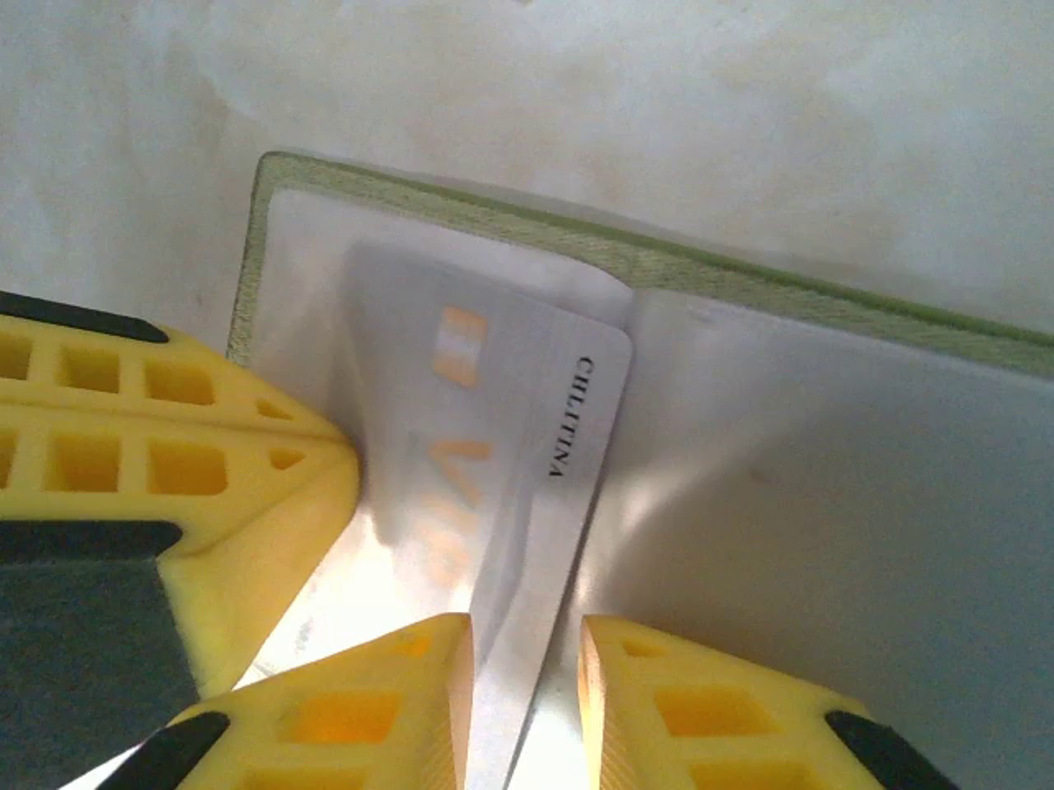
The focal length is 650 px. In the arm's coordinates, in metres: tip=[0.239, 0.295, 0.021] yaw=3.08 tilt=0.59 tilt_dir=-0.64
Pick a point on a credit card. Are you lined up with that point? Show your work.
Credit card: at (496, 446)
Spot straight below the gripper: (555, 624)
Offset right in the image ≈ -0.012 m
Offset up in the image ≈ 0.026 m
Image right, in the arm's axes = (cos(yaw), sin(yaw)) = (cos(3.08), sin(3.08)) = (-0.998, 0.062)
Image up, in the arm's axes = (-sin(yaw), cos(yaw)) = (-0.062, -0.998)
Move = offset right × image right + offset up × image up = -0.012 × (-0.998, 0.062) + 0.026 × (-0.062, -0.998) = (0.010, -0.027) m
Goal = tip + move = (0.239, 0.295) + (0.010, -0.027) = (0.249, 0.268) m
Length of the move = √(0.010² + (-0.027)²) = 0.029 m
Lined up (within 0.02 m)? 0.029 ≥ 0.02, so no
